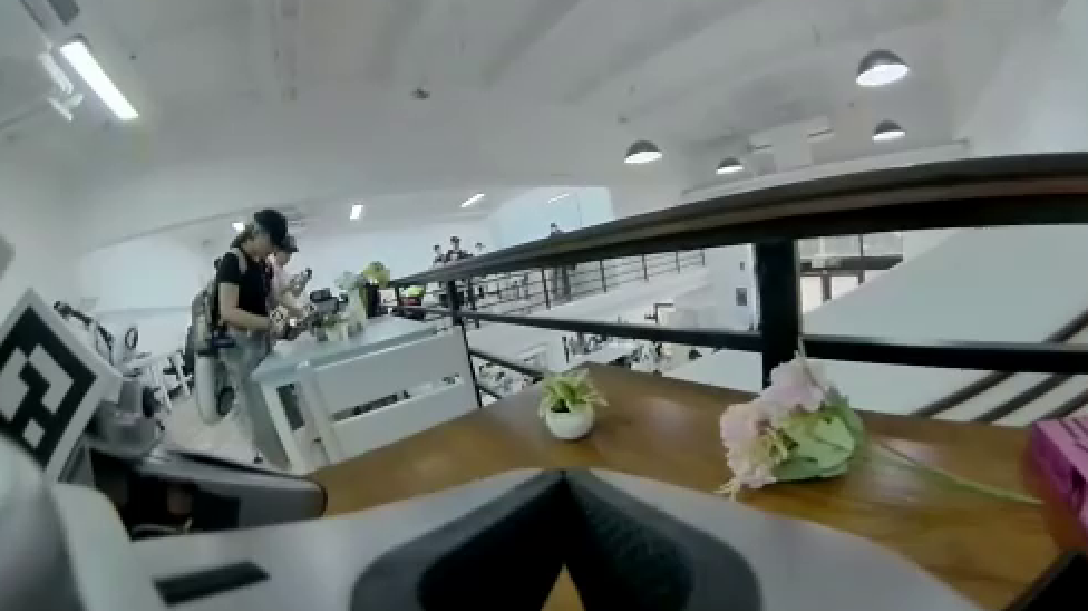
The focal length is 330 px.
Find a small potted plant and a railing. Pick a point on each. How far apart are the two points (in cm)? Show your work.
Small potted plant: pixel (567, 395), depth ~ 41.0 cm
Railing: pixel (821, 208), depth ~ 36.5 cm
Difference across the image ~ 40.9 cm
Depth difference = 41.0 - 36.5 = 4.5 cm
Distance = sqrt(difference across the image**2 + depth difference**2) = sqrt(40.9**2 + 4.5**2) = 41.1 cm
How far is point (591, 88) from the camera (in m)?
4.204
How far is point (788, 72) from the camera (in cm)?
329.7
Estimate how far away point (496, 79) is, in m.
3.761
